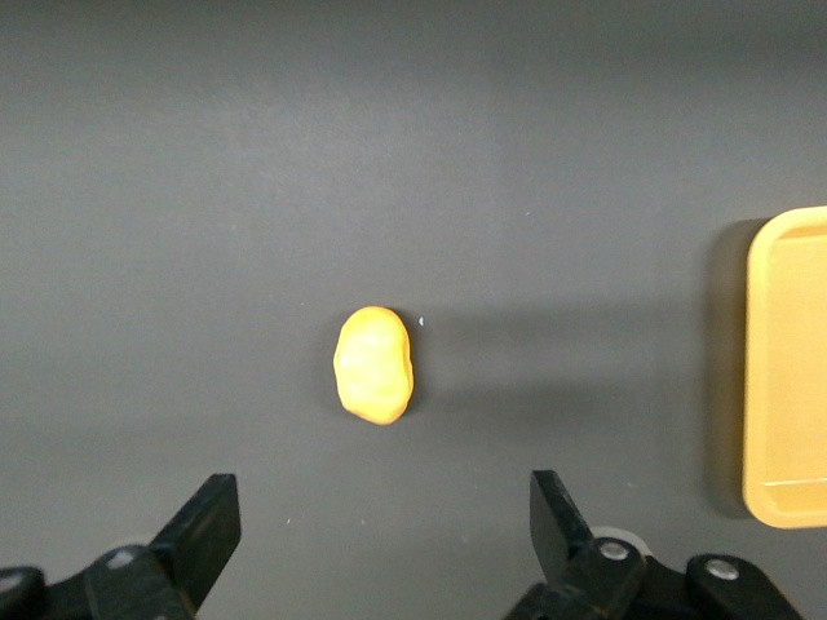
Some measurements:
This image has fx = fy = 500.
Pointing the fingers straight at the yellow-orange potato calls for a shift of two centimetres to the left and one centimetre up.
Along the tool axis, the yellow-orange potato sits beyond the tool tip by twenty-one centimetres.
